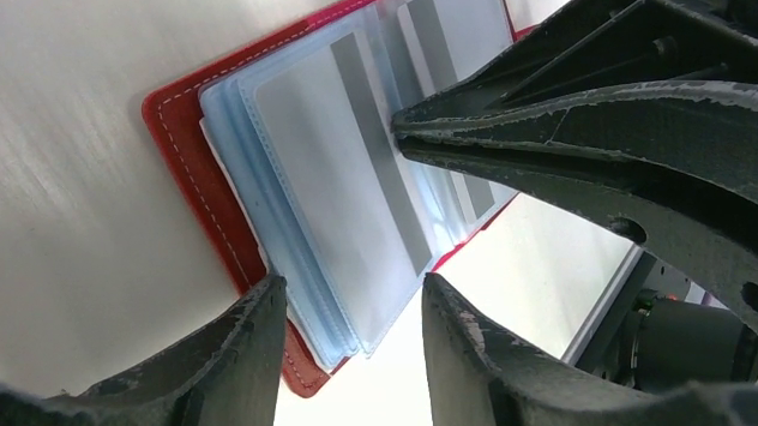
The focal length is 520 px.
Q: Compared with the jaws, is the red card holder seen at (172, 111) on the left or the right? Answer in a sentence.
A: The side of the gripper that the red card holder seen at (172, 111) is on is the left.
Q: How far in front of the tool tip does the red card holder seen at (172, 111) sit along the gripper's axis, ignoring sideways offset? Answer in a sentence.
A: The fingertips would draw even with the red card holder seen at (172, 111) after a forward move of 2.2 centimeters.
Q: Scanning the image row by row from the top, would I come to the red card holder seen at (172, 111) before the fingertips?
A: Yes.
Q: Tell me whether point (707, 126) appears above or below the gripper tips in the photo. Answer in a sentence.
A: Point (707, 126) appears above the gripper tips in the photo.
